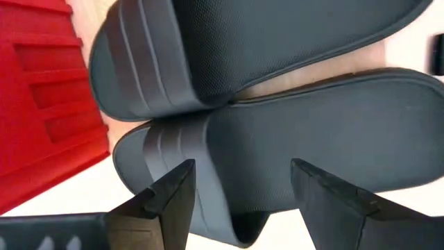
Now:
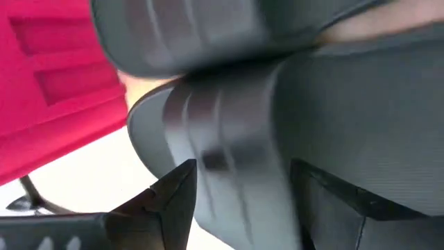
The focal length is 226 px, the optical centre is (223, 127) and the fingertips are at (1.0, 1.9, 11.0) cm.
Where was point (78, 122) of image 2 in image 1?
[72, 156]
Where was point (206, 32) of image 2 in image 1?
[169, 97]
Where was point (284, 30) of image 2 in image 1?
[210, 97]
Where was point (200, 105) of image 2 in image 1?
[168, 138]
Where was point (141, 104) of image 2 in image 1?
[126, 138]
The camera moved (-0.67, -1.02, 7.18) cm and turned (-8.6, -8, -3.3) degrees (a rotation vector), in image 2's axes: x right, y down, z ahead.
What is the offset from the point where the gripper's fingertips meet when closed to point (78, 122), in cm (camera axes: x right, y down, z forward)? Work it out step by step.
Same point in image 1: (72, 156)
Lens distortion: small
Without the rotation = (72, 156) rotated by (8.6, 8, 3.3) degrees = (114, 114)
Parallax in x = 114 − 78 = 36 px
Pixels from centre = 114 − 223 = -109 px
Depth = (focal length × move right − pixels from centre × move ahead) ÷ parallax = (226 × (-0.67) − (-109) × 7.18) ÷ 36 = (-151.42 − (-782.62)) ÷ 36 = 631.2 ÷ 36 = 17.5 cm
Right of the camera ≈ -11.4 cm
Down from the camera ≈ -0.4 cm
Offset = (right, down, depth) − fingertips = (-11.4, -0.4, 17.5) − (1.0, 1.9, 11.0) = (-12.4, -2.3, 6.5) cm
Would closing now pinch that exact spot? no
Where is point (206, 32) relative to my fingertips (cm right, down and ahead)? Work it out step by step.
Same point in image 1: (169, 97)
Lens distortion: small
Without the rotation = (169, 97) rotated by (8.6, 8, 3.3) degrees = (203, 60)
Parallax in y = 60 − 32 = 28 px
Pixels from centre = 60 − 127 = -67 px
Depth = (focal length × move down − pixels from centre × move ahead) ÷ parallax = (226 × (-1.02) − (-67) × 7.18) ÷ 28 = (-230.52 − (-481.06)) ÷ 28 = 250.54 ÷ 28 = 8.9 cm
Right of the camera = (x − centre x) × depth ÷ focal length = (206 − 223) × 8.9 ÷ 226 = -0.7 cm
Down from the camera = (y − centre y) × depth ÷ focal length = (32 − 127) × 8.9 ÷ 226 = -3.7 cm
Offset = (right, down, depth) − fingertips = (-0.7, -3.7, 8.9) − (1.0, 1.9, 11.0) = (-1.7, -5.6, -2.1) cm
Would closing now pinch that exact spot? no
